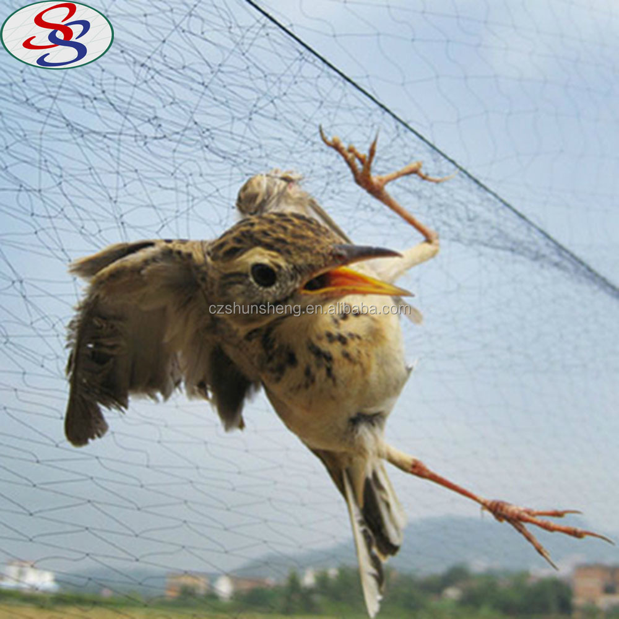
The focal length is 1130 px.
Along the camera's viewing axis, the bird @ (273,351) is 27.8 centimetres out.
